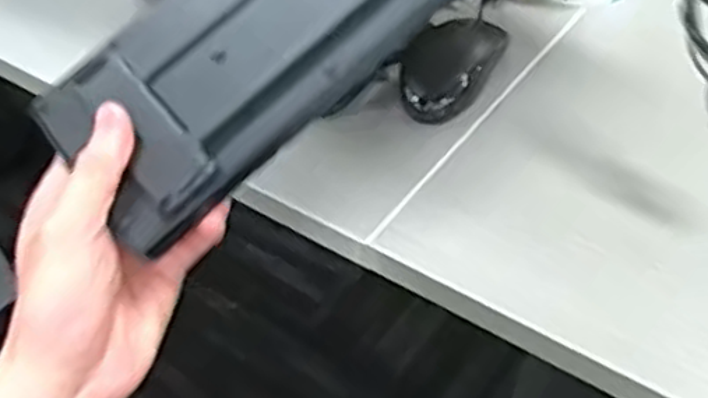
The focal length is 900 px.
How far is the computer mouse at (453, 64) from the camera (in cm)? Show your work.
Endpoints: (400, 55), (504, 54)
True span ≈ 7.7 cm
Apparent span = √((504 - 400)² + (55 - 54)²) = 104 px
Distance from the camera = focal length × true span / apparent span = 900 × 7.7 / 104 = 66.6 cm
